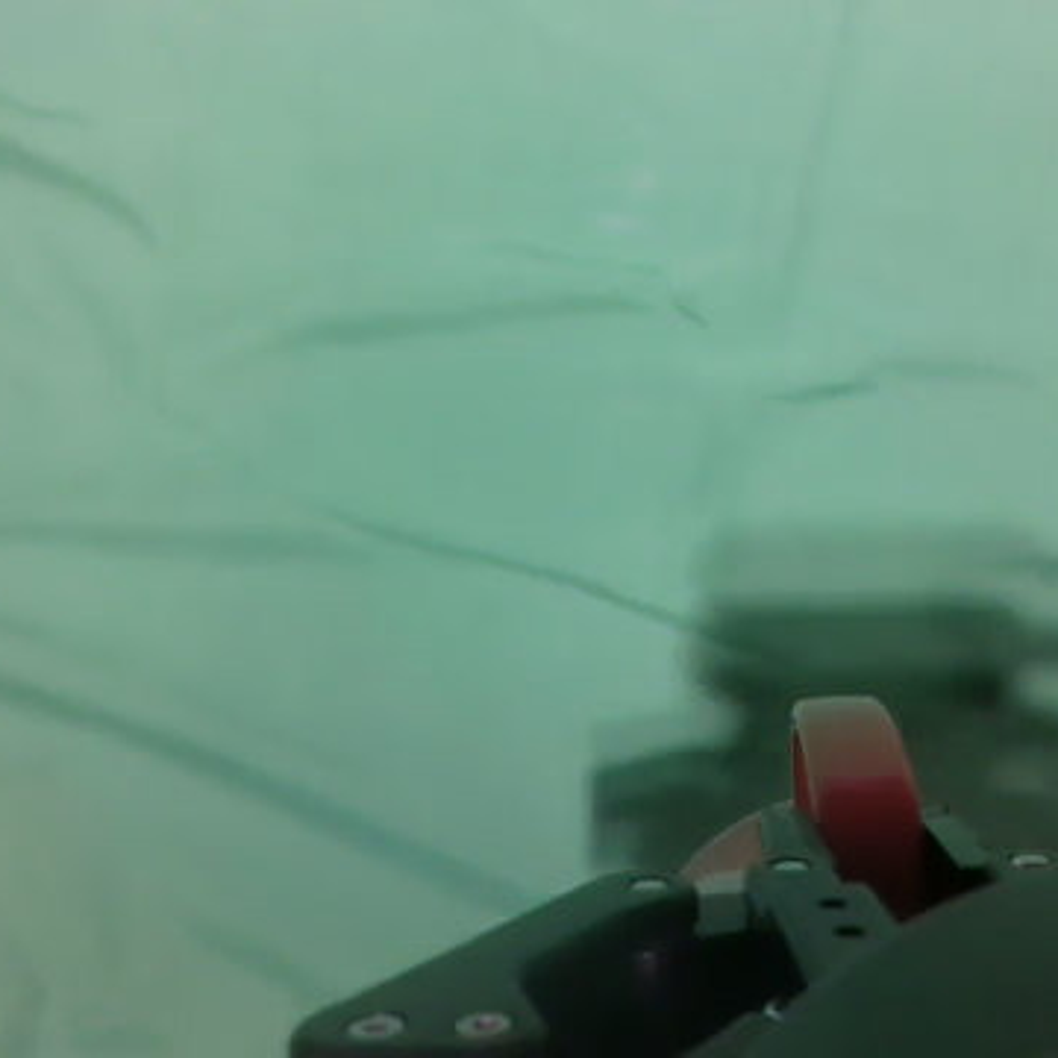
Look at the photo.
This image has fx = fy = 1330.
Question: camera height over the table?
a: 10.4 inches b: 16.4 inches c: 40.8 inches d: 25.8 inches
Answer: b

